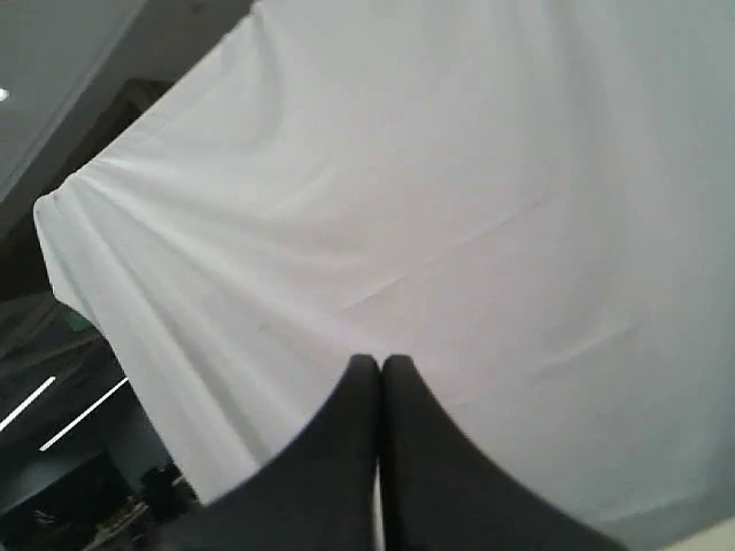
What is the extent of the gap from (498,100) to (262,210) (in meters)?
0.51

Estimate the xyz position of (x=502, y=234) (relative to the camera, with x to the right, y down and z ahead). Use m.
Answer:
(0.235, -0.030, 0.978)

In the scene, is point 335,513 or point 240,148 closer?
point 335,513

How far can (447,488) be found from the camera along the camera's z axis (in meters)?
0.07

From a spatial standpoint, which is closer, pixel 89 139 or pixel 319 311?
pixel 319 311

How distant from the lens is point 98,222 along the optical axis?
1390 millimetres

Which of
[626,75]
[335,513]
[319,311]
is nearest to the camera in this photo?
[335,513]

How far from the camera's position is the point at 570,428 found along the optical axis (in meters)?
0.95

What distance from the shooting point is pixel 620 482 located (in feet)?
3.00

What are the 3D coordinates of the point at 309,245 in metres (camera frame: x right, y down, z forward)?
(-0.114, -0.014, 1.127)

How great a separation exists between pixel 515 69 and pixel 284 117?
45.4cm

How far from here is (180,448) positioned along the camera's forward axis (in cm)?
130.5

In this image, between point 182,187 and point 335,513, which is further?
point 182,187

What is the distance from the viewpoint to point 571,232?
93.4 cm

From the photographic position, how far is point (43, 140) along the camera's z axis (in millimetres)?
4334

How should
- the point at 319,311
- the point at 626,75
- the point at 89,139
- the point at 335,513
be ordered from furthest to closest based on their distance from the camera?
the point at 89,139 > the point at 319,311 > the point at 626,75 > the point at 335,513

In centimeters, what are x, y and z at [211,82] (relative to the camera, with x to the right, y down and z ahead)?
(-33.0, -36.3, 121.4)

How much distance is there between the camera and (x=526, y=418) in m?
0.98

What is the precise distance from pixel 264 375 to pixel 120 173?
60.8 cm

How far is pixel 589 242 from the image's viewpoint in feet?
3.04

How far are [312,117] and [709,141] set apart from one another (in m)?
0.66

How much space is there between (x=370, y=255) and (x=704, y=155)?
0.56m

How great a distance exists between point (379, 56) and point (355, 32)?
64mm
